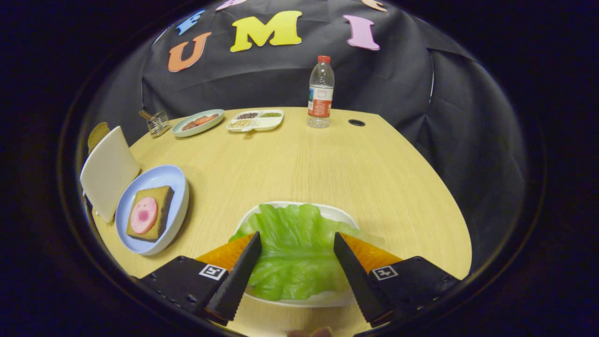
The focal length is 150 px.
Input: Report the depth value at the spot located at x=334, y=213. No need to be exact. Say it as you would aloud.
Output: eighteen centimetres
Input: What is the Euclidean distance between the spot located at x=334, y=213 and the red cap located at x=324, y=59? No need to be exact. Say it as you would aloud.
Output: thirty-eight centimetres
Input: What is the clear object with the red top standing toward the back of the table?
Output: It is a plastic bottle.
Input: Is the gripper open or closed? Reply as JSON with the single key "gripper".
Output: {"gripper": "open"}
Input: Of the two, the pale wooden table located at x=327, y=164 and the pale green oval dish located at x=197, y=122, which one is farther back?
Output: the pale green oval dish
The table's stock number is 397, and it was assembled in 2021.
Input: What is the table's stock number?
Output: The table's stock number is 397.
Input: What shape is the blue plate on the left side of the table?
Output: Round
